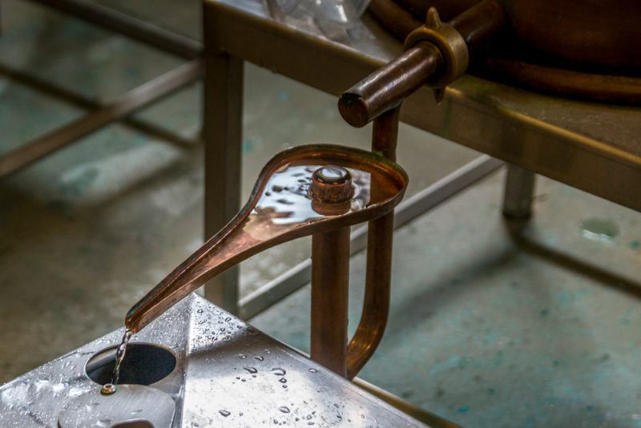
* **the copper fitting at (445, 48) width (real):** 0.07 m
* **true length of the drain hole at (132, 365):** 0.09 m
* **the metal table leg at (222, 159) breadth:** 0.05 m
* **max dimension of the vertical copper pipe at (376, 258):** 0.32 m
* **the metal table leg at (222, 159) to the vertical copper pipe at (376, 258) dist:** 0.50 m
